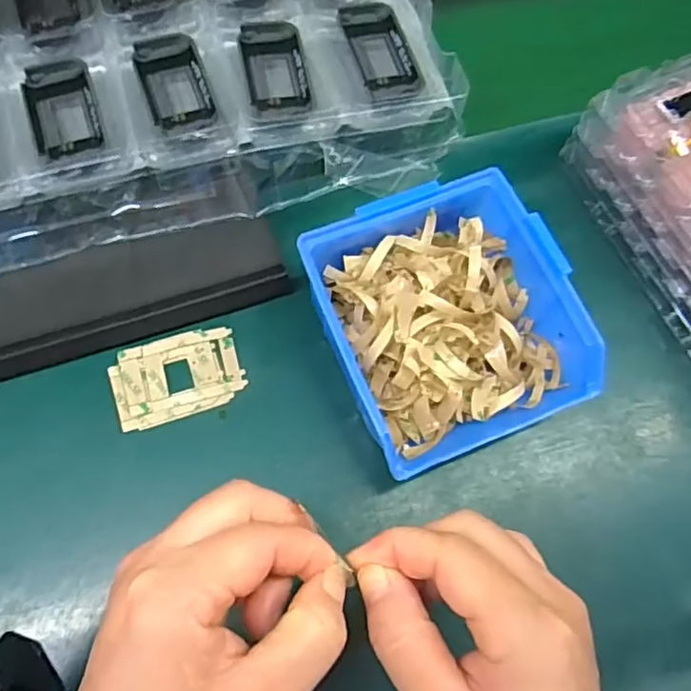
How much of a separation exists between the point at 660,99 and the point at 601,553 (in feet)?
0.873

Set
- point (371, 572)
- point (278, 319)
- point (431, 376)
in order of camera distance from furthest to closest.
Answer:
1. point (278, 319)
2. point (431, 376)
3. point (371, 572)

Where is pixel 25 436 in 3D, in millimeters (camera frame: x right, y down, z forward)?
(-177, 50, 346)

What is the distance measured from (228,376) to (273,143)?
13.8 centimetres

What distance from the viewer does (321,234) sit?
32.7cm

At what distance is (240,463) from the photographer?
0.347 m

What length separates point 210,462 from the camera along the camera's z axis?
0.345 metres

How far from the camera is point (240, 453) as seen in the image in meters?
0.348

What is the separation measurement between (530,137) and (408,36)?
0.341 ft

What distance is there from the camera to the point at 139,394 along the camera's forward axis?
1.163ft

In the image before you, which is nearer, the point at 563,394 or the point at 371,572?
the point at 371,572

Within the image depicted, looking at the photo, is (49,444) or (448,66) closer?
(49,444)

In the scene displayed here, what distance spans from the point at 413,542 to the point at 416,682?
0.141ft

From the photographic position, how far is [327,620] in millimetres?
202

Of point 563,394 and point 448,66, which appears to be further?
point 448,66

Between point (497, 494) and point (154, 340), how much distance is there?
0.215 meters

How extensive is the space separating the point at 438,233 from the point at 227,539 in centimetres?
22.4

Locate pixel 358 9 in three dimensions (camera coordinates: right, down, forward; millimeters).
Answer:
(8, -210, 390)

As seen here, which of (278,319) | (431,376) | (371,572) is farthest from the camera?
(278,319)

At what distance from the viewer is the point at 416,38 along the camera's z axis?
38.5cm

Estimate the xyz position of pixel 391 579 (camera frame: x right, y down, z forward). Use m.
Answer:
(0.016, 0.081, 0.217)

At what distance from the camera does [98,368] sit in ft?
1.170

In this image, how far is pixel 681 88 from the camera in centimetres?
37.3
